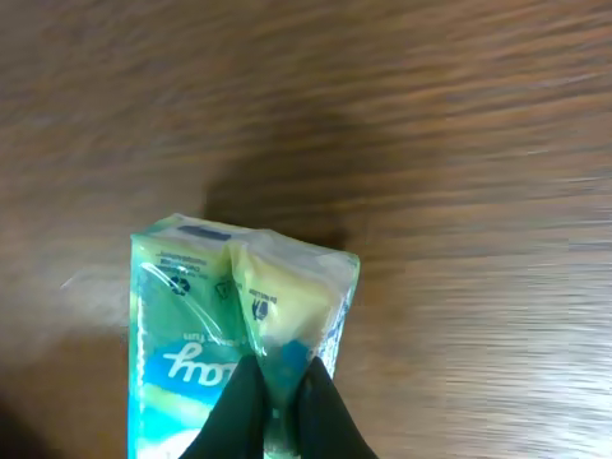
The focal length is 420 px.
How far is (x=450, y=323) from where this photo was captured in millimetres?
106

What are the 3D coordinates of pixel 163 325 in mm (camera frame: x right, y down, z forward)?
(-32, 21, 90)

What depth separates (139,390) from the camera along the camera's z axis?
0.303 ft

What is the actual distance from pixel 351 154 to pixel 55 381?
138 millimetres

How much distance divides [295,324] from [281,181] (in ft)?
0.132

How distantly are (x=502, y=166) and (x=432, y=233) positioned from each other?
21mm

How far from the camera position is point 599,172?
90 mm

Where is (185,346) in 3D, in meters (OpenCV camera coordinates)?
(-0.027, 0.026, 0.090)

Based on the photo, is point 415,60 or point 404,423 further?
point 404,423

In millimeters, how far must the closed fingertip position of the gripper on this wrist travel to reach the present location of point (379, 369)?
33

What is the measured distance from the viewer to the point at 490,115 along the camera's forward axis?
0.092 m

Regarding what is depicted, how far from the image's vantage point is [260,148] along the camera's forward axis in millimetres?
105

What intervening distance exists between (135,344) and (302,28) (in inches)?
3.24

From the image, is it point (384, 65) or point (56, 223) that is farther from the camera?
point (56, 223)

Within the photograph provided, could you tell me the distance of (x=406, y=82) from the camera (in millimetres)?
94

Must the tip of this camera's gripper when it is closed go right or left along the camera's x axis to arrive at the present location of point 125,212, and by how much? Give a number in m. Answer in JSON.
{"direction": "left", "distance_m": 0.048}

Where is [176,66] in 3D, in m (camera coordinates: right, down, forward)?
(-0.034, -0.042, 0.105)

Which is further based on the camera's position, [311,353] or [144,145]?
[144,145]

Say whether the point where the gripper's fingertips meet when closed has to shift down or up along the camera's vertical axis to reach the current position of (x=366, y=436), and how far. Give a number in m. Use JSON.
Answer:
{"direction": "down", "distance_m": 0.026}

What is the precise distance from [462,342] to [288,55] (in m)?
0.083

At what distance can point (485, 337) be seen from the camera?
0.345 ft

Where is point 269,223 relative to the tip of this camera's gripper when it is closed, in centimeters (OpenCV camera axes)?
(-0.3, -3.6, 1.5)

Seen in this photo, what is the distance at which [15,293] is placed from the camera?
0.142m

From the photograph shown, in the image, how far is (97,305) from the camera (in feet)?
0.438
